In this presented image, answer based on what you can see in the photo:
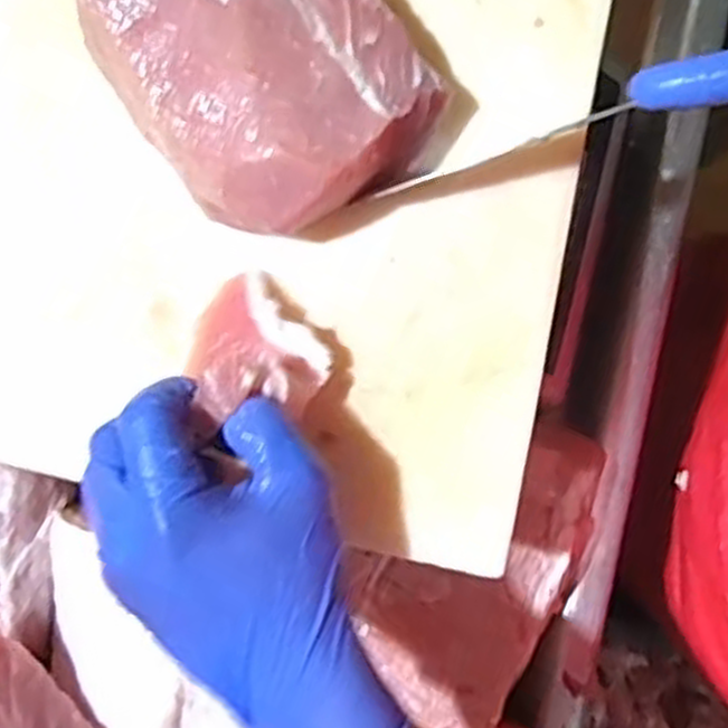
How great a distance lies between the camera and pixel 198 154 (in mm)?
379

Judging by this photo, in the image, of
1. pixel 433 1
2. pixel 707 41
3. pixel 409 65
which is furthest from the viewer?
pixel 707 41

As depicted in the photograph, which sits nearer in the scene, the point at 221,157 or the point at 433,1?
the point at 221,157

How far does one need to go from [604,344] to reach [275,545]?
26.3cm

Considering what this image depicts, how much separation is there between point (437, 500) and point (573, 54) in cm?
22.2

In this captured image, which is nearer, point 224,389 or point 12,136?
point 224,389

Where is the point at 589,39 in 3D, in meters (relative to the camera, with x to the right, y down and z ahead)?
(0.112, -0.160, 0.419)

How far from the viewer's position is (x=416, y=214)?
415mm

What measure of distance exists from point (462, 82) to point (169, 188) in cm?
15.2

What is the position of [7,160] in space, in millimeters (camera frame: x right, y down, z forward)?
(-179, -103, 449)

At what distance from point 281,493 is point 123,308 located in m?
0.139

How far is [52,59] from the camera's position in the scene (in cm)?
44.4

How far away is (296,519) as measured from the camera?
349mm

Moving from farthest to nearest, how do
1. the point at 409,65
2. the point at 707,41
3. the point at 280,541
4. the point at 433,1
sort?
the point at 707,41
the point at 433,1
the point at 409,65
the point at 280,541

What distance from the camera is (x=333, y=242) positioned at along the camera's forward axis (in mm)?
418

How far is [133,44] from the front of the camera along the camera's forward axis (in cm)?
38.0

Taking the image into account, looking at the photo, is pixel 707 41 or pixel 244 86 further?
pixel 707 41

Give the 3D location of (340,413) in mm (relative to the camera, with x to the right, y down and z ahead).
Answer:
(-10, 20, 406)

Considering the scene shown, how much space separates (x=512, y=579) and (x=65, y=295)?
26.5cm

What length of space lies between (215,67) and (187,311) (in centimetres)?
11.5

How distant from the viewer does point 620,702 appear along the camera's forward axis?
0.891 metres

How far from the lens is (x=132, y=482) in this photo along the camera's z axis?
13.29 inches

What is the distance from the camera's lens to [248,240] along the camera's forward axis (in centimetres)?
41.7
